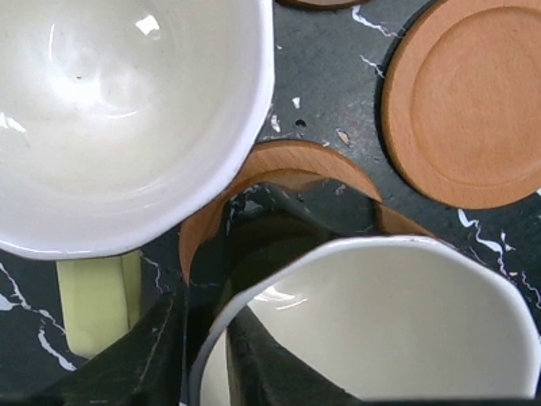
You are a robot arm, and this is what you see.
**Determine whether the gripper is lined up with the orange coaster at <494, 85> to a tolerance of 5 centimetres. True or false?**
false

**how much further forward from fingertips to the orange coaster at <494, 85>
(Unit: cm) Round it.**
It's 10 centimetres.

